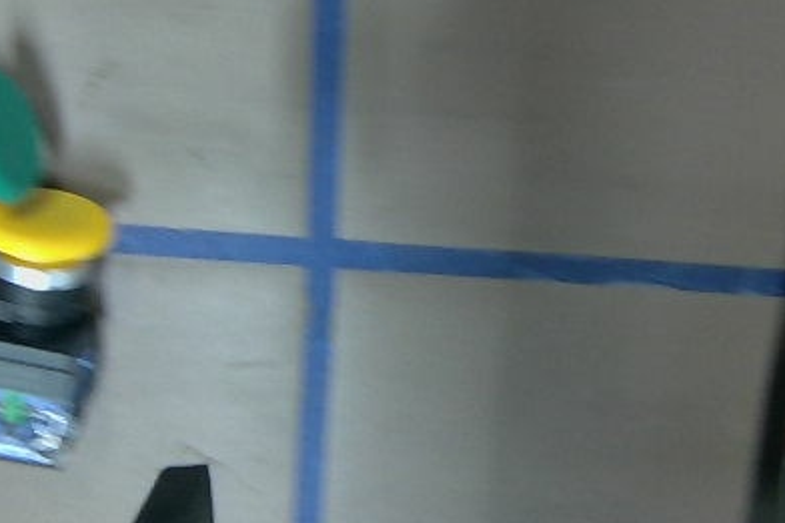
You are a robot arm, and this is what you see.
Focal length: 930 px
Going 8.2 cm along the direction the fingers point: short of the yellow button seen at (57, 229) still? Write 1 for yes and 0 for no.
1
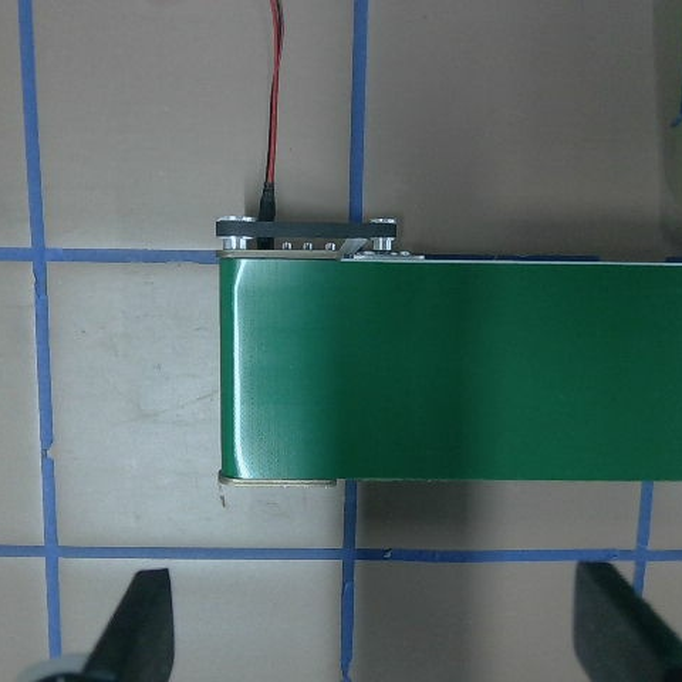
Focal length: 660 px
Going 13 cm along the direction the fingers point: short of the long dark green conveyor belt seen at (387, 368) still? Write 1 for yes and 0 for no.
1
